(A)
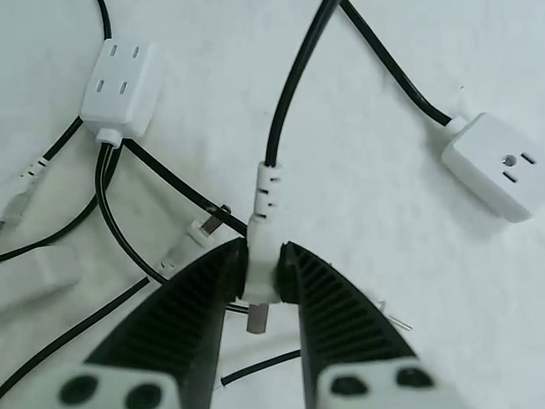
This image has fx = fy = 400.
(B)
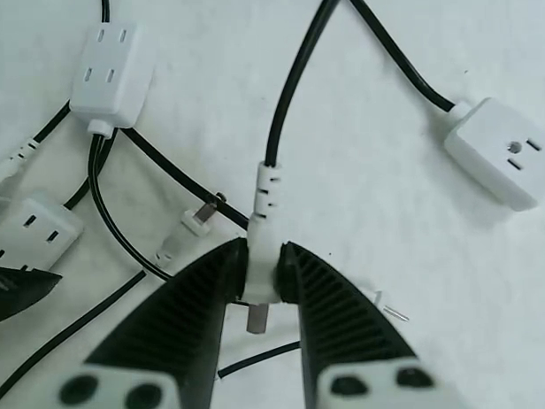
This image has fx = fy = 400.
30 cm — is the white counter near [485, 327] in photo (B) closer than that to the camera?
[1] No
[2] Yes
2
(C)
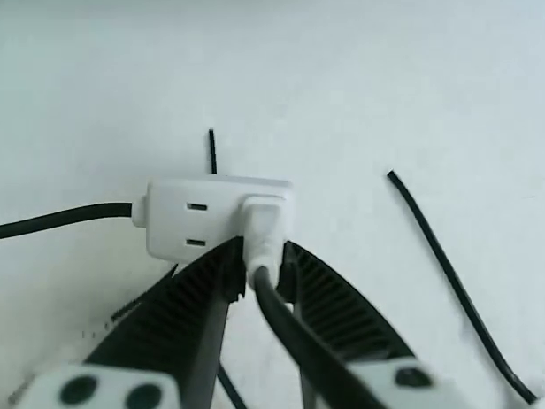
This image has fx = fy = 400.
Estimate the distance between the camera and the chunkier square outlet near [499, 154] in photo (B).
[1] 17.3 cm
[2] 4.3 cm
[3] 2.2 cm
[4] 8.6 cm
1
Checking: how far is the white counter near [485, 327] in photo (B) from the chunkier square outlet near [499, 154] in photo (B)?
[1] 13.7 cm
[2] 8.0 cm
2
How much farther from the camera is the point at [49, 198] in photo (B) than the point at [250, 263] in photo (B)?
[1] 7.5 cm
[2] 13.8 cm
1
